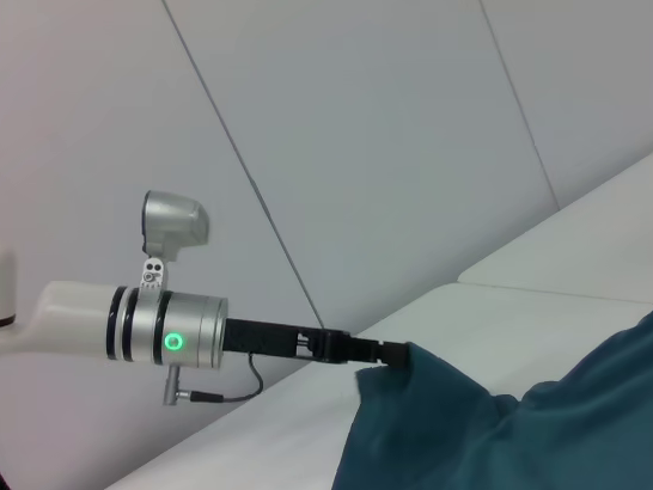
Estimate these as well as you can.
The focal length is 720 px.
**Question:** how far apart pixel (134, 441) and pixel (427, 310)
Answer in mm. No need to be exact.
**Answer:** 382 mm

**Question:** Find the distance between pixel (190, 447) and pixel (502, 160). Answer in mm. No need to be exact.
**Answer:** The distance is about 554 mm.

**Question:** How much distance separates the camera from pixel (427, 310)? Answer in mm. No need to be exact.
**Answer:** That's 876 mm.

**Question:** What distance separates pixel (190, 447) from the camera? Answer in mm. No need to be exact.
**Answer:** The depth is 819 mm.

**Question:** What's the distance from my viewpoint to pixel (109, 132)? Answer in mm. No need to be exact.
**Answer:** Looks like 824 mm.

